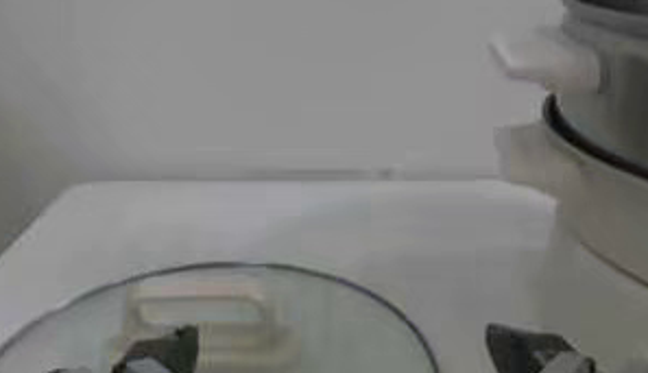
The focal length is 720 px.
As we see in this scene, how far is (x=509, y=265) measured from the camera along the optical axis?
0.572m

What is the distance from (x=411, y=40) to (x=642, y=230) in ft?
1.291

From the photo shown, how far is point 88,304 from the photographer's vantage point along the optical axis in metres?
0.521

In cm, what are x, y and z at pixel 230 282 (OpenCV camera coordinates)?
(-5.4, 5.5, 41.4)

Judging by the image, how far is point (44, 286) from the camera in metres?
0.552

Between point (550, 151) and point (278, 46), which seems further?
point (278, 46)

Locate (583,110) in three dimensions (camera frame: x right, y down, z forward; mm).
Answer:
(134, -40, 375)

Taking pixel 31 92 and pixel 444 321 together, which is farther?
pixel 31 92

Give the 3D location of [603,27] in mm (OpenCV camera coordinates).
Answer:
(136, -77, 352)

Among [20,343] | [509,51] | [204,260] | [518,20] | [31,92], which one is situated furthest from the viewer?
[31,92]

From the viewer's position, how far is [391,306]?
497 mm

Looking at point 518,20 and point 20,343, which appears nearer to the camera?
point 20,343

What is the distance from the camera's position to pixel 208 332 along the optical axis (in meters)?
0.412

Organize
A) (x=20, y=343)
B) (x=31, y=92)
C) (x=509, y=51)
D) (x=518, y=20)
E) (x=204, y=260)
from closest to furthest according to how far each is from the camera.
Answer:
(x=509, y=51) → (x=20, y=343) → (x=204, y=260) → (x=518, y=20) → (x=31, y=92)

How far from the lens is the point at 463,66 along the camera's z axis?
0.703 metres

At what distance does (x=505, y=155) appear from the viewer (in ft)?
1.397

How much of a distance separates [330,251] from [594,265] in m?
0.258

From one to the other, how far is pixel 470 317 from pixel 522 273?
7.8 cm

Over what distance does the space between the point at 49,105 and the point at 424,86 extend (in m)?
0.391

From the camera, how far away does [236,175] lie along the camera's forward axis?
0.761 metres

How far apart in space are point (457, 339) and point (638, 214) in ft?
0.558

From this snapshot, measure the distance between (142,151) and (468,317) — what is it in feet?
1.345

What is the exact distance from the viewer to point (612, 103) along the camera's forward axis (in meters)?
0.352
